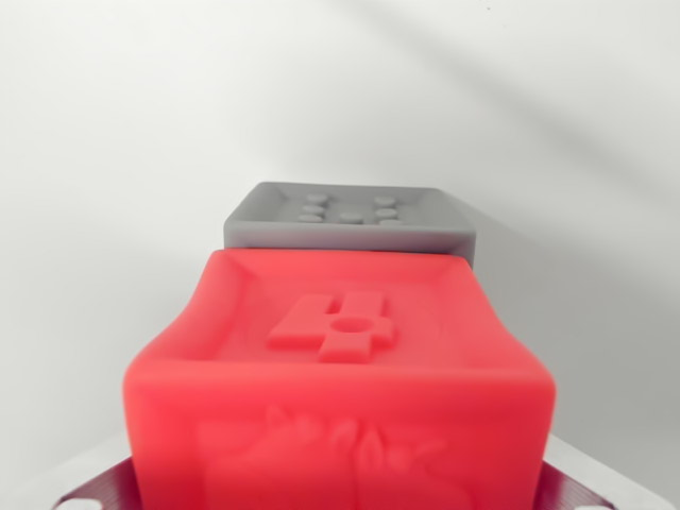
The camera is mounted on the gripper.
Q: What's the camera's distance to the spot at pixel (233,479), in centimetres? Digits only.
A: 7.4
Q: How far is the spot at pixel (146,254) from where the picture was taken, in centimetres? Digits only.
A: 16.4
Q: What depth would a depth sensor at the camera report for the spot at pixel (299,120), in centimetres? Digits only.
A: 15.3
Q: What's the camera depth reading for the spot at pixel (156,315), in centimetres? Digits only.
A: 17.0
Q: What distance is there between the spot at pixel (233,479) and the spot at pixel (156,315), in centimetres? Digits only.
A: 10.6
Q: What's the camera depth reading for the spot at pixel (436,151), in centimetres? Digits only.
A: 15.6
